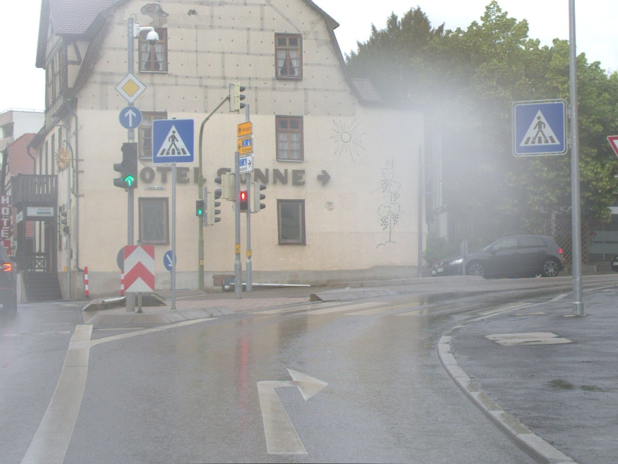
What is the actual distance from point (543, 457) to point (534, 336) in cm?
819

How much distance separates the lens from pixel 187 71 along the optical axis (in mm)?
47196

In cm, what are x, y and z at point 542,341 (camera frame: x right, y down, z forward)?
(276, 129, 1572)

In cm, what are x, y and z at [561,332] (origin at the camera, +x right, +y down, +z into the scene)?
(319, 126, 1683)

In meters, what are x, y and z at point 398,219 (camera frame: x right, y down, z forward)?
(3.31, -0.46, 49.17)

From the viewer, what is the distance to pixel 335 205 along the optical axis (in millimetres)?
48510

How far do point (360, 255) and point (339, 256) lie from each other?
804 millimetres

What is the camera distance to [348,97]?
160ft

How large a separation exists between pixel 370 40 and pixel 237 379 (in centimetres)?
4423

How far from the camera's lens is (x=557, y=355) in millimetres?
14347

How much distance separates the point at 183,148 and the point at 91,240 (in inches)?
952

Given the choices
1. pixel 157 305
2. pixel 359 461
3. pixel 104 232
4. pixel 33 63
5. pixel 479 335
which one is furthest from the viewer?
pixel 104 232

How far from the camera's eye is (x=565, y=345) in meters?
15.0

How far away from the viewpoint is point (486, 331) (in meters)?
17.9

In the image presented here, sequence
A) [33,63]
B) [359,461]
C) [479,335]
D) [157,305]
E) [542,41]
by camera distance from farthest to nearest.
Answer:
[542,41] → [157,305] → [33,63] → [479,335] → [359,461]

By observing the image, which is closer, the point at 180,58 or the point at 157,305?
the point at 157,305

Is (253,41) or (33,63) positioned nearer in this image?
(33,63)

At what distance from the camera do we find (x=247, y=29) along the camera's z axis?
47.8 m

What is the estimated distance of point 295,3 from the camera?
48.4 metres

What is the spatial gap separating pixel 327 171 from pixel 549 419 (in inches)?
1524

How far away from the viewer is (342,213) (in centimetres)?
4860

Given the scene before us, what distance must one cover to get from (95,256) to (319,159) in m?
8.94

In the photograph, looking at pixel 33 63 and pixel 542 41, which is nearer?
pixel 33 63
